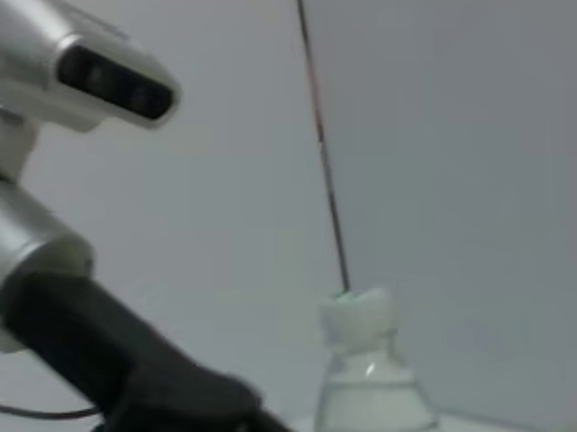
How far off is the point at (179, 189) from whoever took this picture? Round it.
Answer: about 101 centimetres
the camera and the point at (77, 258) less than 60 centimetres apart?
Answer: yes
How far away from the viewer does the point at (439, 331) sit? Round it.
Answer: about 97 centimetres
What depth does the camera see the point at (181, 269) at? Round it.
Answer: about 101 centimetres
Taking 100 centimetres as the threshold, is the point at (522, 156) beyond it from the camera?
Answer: no
